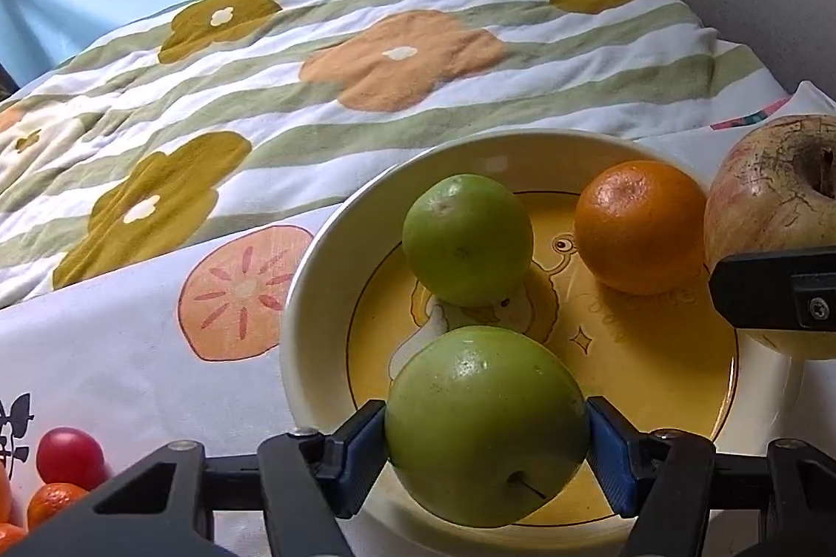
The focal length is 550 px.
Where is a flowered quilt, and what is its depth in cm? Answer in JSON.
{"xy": [252, 105], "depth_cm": 68.4}
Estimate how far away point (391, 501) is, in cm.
15.6
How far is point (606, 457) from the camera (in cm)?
11.6
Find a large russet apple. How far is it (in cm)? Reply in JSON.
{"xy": [803, 181], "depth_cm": 12.5}
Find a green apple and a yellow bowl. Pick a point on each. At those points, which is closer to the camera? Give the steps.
Green apple: at (486, 415), depth ≈ 12.0 cm
Yellow bowl: at (663, 359), depth ≈ 21.3 cm
Depths: 12.0 < 21.3
Answer: green apple
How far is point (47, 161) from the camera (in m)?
0.694
